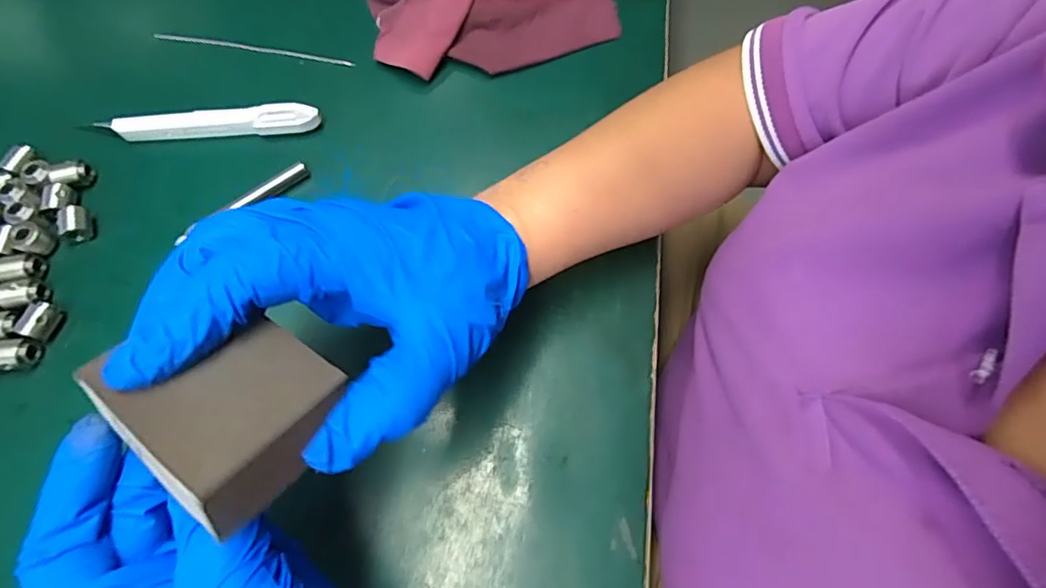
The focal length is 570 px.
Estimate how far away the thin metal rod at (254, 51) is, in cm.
38.9
